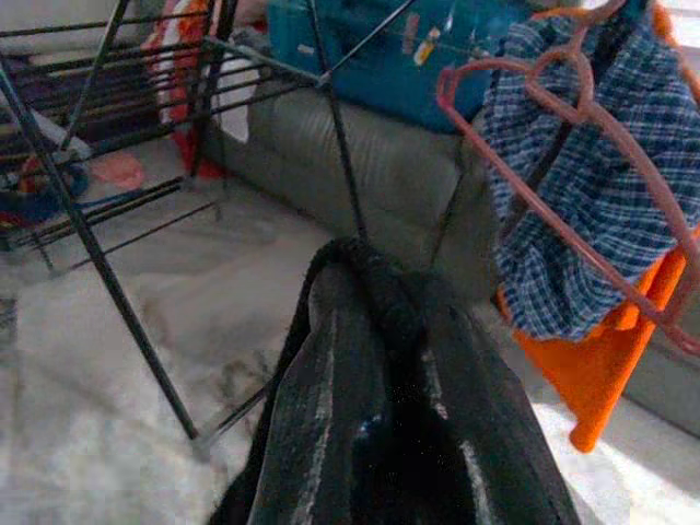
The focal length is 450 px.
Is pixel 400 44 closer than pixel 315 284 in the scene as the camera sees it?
No

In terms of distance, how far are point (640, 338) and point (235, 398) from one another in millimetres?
716

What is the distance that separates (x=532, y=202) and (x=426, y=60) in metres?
0.51

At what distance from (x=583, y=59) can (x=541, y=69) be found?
10.8cm

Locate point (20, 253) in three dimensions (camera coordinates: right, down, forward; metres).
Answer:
(-0.852, -0.016, 1.131)

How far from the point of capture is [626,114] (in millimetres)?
473

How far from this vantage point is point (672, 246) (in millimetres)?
463

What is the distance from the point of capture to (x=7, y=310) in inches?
39.05

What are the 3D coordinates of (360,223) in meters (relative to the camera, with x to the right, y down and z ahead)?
(0.015, -0.085, 1.054)

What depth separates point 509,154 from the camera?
24.73 inches

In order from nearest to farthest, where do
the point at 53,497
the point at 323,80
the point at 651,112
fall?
the point at 651,112 → the point at 53,497 → the point at 323,80

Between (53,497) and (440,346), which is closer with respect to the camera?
(440,346)

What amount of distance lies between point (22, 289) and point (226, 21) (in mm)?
792

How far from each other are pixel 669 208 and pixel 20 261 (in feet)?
4.38

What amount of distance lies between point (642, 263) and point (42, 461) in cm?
96.2

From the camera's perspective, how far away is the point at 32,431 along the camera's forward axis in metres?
0.80

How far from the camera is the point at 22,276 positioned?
1074mm

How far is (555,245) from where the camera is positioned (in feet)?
1.82

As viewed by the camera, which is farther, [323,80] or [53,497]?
[323,80]

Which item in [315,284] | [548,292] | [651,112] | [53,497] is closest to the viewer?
[315,284]

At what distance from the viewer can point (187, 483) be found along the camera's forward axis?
0.76 meters

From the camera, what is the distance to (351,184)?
1015mm

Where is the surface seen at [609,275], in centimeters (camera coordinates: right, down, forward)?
(28.1, 1.7, 48.8)
